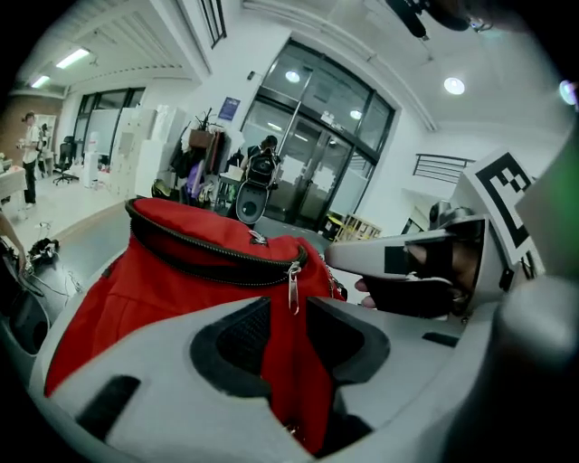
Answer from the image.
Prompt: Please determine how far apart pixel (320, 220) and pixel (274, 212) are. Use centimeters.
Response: That's roughly 123.6 cm.

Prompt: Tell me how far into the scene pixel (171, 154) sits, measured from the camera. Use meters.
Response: The camera is 1.710 m from pixel (171, 154).

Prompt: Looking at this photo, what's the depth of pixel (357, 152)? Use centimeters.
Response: I'd say 305.7 cm.

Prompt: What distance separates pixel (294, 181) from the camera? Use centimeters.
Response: Roughly 303.0 cm.

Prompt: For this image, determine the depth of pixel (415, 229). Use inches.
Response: 184.5 in, roughly.

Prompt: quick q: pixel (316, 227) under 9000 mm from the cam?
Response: yep

